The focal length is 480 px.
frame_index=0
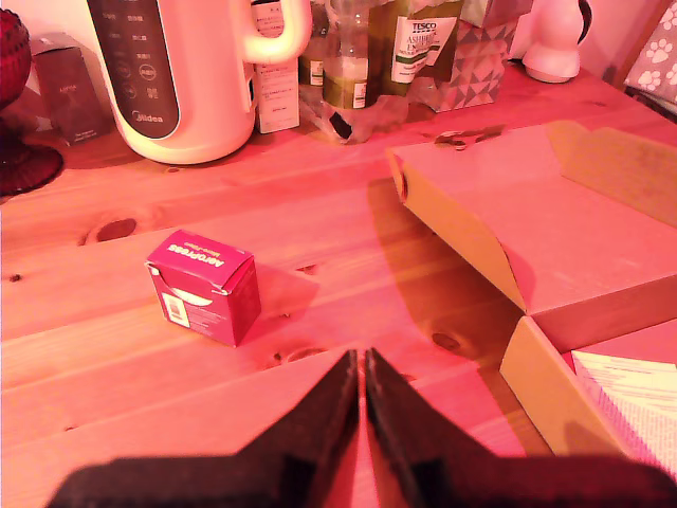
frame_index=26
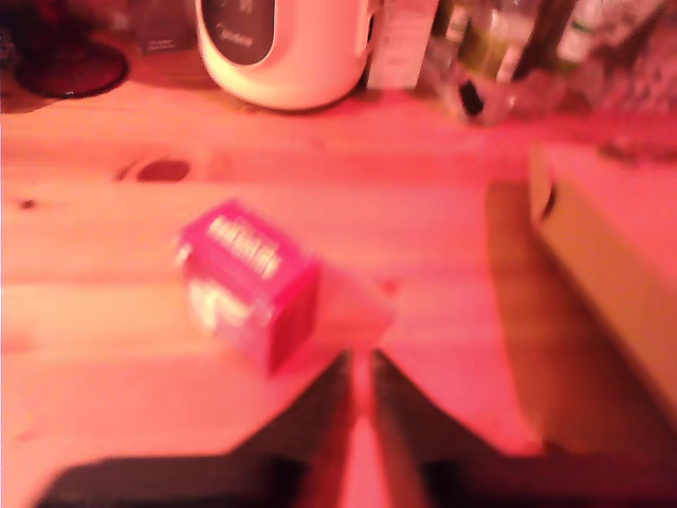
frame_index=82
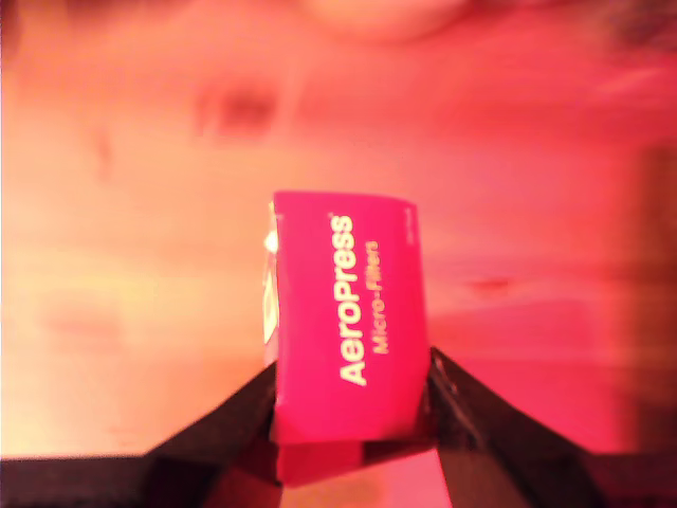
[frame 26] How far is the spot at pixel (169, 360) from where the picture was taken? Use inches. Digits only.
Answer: 10.5
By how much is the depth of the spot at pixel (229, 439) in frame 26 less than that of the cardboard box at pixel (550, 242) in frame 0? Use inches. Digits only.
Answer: 6.4
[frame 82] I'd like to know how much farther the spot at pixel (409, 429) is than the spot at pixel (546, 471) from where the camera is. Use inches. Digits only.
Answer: 1.7
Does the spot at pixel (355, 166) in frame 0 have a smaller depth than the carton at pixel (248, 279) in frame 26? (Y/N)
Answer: N
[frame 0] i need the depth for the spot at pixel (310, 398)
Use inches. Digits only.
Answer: 3.9
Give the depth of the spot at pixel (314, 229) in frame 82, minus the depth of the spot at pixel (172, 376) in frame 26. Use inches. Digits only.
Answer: -5.7
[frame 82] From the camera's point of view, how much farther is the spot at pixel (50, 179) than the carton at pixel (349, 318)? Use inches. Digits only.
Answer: 7.0
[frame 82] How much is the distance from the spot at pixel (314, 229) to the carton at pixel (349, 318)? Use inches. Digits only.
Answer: 0.9
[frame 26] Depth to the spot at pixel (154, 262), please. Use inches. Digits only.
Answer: 12.2
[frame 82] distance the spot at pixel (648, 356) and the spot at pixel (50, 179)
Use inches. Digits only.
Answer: 14.2
